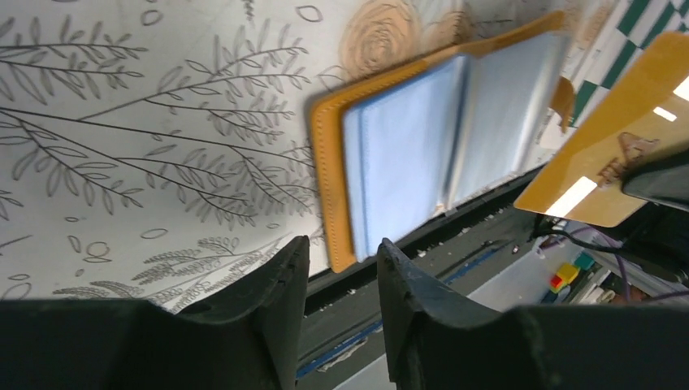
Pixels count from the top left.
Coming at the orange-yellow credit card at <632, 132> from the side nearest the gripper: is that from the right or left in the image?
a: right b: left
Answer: b
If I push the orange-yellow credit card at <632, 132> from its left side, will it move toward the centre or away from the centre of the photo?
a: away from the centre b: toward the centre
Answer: a
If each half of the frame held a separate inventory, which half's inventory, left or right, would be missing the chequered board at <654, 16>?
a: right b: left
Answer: b
